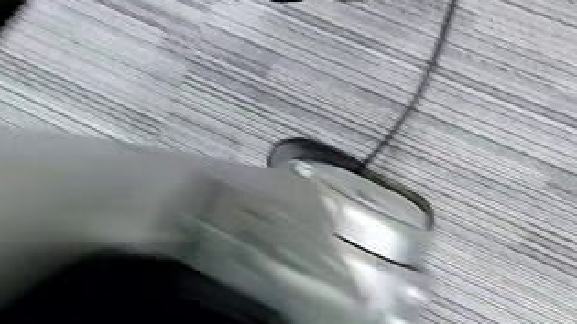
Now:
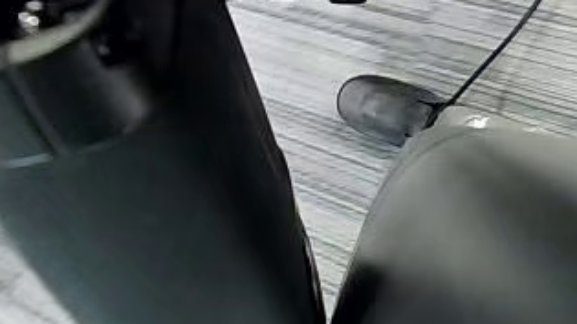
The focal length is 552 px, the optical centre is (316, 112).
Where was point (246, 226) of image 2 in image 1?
on the gripper
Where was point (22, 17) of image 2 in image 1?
moved
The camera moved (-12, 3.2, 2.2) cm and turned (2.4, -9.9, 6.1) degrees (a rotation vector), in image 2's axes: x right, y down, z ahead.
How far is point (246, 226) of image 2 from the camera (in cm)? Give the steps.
In image 1: it moves with the camera, so can't triangulate
Estimated depth ~ 6.9 cm
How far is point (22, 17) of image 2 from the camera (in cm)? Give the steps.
In image 1: it moved, so can't triangulate
Estimated depth ~ 5.2 cm
